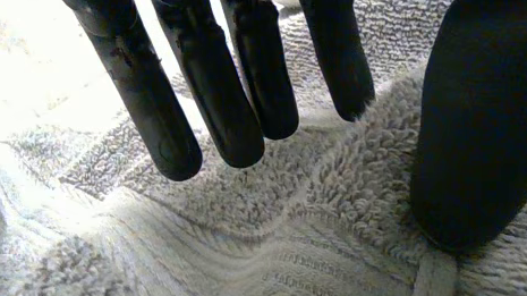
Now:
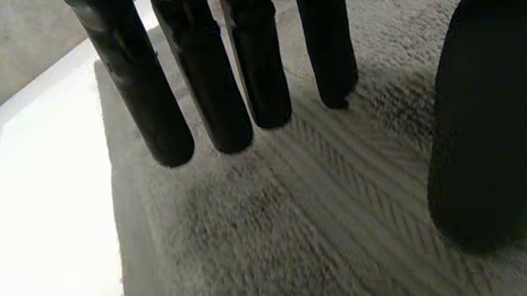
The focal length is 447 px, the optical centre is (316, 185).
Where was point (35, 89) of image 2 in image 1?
out of view
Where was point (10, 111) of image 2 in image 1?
out of view
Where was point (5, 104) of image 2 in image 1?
out of view
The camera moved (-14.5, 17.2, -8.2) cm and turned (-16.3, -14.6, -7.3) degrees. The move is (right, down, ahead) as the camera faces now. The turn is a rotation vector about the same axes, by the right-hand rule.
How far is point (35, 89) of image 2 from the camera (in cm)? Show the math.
In image 1: out of view, so can't triangulate
Depth by eye ≈ 55.9 cm
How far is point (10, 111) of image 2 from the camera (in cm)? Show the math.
In image 1: out of view, so can't triangulate
Depth by eye ≈ 53.6 cm
